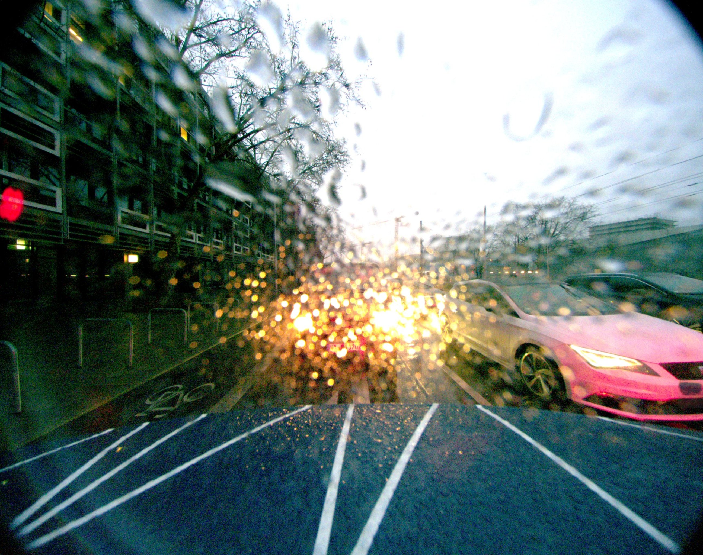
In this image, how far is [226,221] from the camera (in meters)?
26.5

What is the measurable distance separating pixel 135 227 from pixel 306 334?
18958 millimetres

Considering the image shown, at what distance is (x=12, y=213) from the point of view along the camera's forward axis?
30.7 ft

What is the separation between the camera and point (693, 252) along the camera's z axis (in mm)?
29590

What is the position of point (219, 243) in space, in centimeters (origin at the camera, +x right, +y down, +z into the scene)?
(-1495, -410, 2767)

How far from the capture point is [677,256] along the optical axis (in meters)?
31.0

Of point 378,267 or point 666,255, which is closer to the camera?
point 666,255

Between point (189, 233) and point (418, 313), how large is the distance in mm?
19747

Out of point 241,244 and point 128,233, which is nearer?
point 128,233

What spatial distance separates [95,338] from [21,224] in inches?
338

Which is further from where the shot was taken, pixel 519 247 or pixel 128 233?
pixel 519 247

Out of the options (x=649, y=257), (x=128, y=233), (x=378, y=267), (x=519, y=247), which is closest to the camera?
(x=128, y=233)

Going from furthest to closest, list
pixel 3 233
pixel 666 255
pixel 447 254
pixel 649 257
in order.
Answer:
pixel 447 254, pixel 649 257, pixel 666 255, pixel 3 233

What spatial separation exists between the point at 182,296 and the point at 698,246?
55866mm

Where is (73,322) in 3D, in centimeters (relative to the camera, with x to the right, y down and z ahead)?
(-1001, 153, 884)

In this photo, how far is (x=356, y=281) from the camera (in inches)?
214

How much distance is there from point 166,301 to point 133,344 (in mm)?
6524

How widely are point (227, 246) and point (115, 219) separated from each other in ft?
51.4

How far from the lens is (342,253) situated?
6282cm

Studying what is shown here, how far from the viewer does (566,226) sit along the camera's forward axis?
65.0m

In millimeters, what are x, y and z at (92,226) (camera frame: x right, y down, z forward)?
(-13019, -2696, 12365)

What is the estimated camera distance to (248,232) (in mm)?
32599

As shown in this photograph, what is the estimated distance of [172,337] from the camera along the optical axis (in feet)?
23.6
